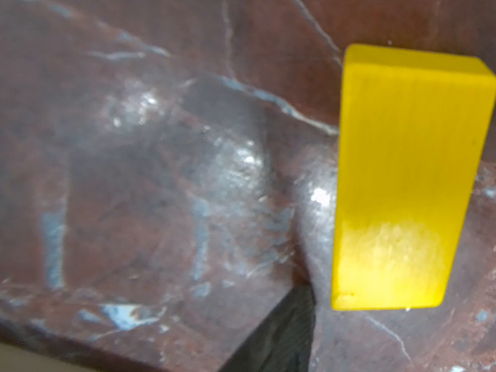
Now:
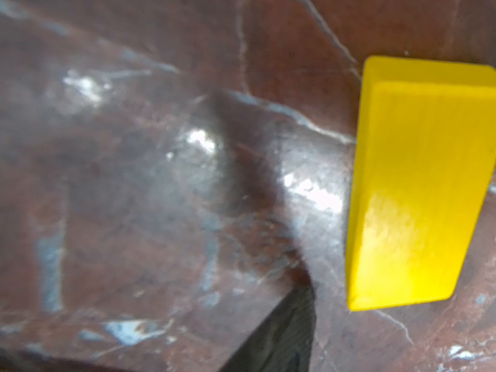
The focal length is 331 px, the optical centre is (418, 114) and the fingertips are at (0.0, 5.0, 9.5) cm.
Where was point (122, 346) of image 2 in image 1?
[118, 330]
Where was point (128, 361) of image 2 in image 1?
[123, 347]
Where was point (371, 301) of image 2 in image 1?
[354, 300]
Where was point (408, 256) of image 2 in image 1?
[391, 253]
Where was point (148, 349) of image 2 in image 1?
[142, 336]
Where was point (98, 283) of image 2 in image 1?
[96, 264]
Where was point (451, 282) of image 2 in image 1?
[440, 286]
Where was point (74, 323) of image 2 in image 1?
[74, 302]
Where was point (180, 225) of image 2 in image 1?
[172, 210]
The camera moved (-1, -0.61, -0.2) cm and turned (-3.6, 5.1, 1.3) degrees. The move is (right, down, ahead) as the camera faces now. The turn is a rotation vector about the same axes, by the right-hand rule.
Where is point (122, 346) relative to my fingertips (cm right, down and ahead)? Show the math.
In image 1: (118, 330)
Lens distortion: small
With the camera's turn undone = (118, 330) rotated by (3.6, -5.1, -1.3) degrees = (79, 326)
Disparity in x = 79 - 122 = -43 px
Pixels from centre = 79 - 418 = -339 px
Depth = (focal length * move right - pixels from centre * move ahead) / disparity = (331 * (-1) - (-339) * (-0.2)) / (-43) = (-331 - 67.8) / (-43) = -398.8 / (-43) = 9.3 cm
Right of the camera: about -8.4 cm
Down from the camera: about 6.1 cm
From the fingertips = (right, down, depth) - fingertips = (-8.4, 6.1, 9.3) - (0.0, 5.0, 9.5) = (-8.4, 1.1, -0.2) cm
Between the fingers? no
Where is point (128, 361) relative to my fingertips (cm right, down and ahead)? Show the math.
In image 1: (123, 347)
Lens distortion: small
With the camera's turn undone = (123, 347) rotated by (3.6, -5.1, -1.3) degrees = (86, 343)
Disparity in x = 86 - 128 = -42 px
Pixels from centre = 86 - 418 = -332 px
Depth = (focal length * move right - pixels from centre * move ahead) / disparity = (331 * (-1) - (-332) * (-0.2)) / (-42) = (-331 - 66.4) / (-42) = -397.4 / (-42) = 9.5 cm
Right of the camera: about -8.4 cm
Down from the camera: about 6.6 cm
From the fingertips = (right, down, depth) - fingertips = (-8.4, 6.6, 9.5) - (0.0, 5.0, 9.5) = (-8.4, 1.6, 0.0) cm
Between the fingers? no
